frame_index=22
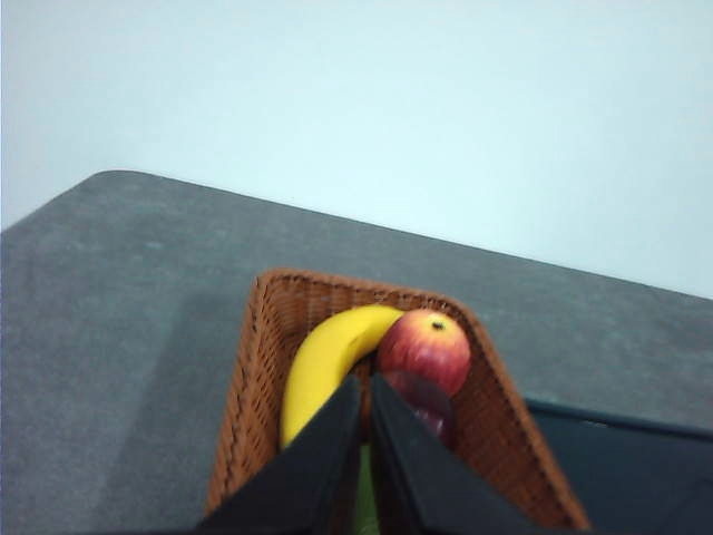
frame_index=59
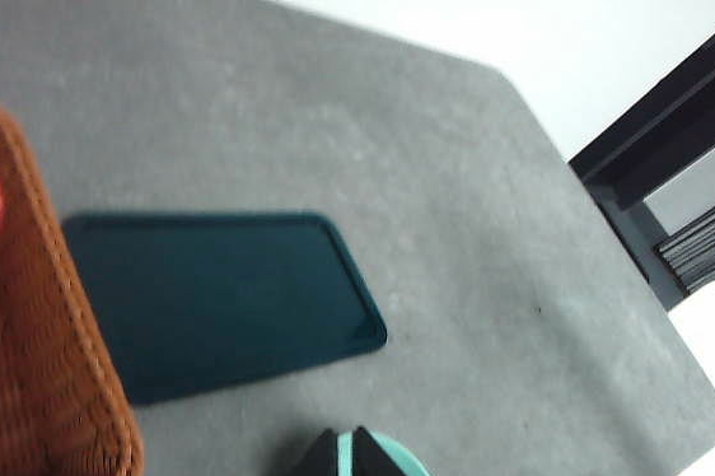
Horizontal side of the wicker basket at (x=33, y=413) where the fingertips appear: right
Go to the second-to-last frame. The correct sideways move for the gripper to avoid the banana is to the right.
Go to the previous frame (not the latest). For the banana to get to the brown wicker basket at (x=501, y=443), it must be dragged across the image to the right.
